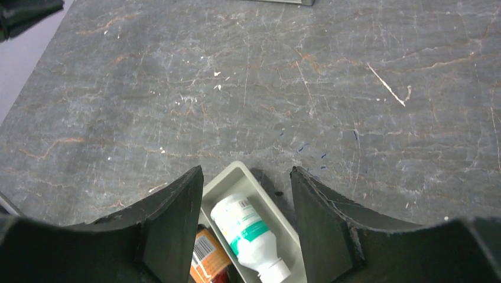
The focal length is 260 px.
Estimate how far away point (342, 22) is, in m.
0.34
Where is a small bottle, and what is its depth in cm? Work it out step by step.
Location: (251, 239)
Edge pixels: (234, 252), (269, 230)
Apparent size = sqrt((269 - 234)^2 + (252 - 230)^2) = 41 px
Real size: about 4.2 cm
Depth = focal length * real size / apparent size = 260 * 4.2 / 41 = 26.6 cm
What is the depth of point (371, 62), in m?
0.31
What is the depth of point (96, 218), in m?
0.40
